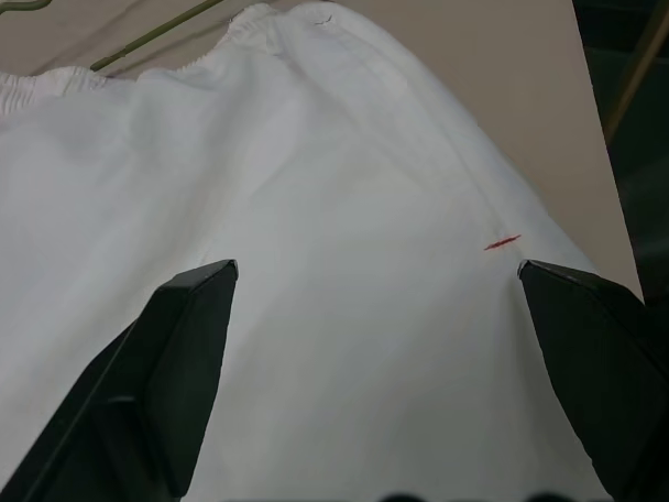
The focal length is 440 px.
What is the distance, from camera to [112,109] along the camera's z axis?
7.12 inches

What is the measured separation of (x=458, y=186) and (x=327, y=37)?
0.103m

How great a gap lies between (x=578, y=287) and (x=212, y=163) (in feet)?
0.436

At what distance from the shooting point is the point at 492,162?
143mm

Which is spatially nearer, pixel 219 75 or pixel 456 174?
pixel 456 174

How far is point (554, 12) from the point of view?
8.33 inches

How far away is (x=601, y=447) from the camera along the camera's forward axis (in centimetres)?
7.3

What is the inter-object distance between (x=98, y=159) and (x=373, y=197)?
0.360 feet

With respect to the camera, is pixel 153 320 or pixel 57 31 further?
pixel 57 31

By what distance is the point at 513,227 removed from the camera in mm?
128

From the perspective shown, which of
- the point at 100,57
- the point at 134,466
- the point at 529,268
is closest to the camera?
the point at 134,466

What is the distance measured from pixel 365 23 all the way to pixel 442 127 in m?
0.077

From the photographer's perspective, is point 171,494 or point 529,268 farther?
point 529,268

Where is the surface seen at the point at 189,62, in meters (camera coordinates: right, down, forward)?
(-0.082, -0.107, 0.243)

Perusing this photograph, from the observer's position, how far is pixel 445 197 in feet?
0.449

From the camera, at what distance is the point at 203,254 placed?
0.149 meters

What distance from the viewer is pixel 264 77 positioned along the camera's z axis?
0.188 meters

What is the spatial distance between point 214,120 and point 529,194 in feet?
0.404

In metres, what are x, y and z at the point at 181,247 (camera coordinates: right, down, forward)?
(-0.053, -0.001, 0.149)

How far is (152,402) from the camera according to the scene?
0.061 m

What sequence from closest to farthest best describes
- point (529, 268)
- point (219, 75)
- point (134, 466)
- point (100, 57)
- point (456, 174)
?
point (134, 466) → point (529, 268) → point (456, 174) → point (219, 75) → point (100, 57)

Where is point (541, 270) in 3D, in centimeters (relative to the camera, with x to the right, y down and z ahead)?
(4.6, 0.4, 9.6)
